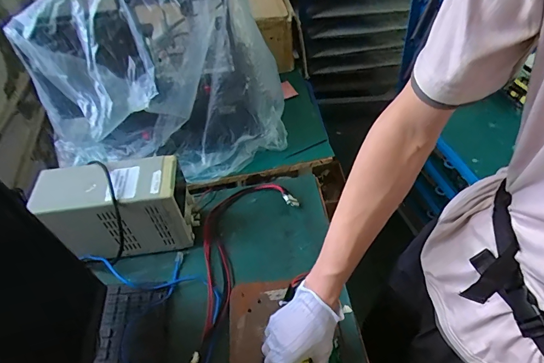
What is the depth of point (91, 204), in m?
0.651
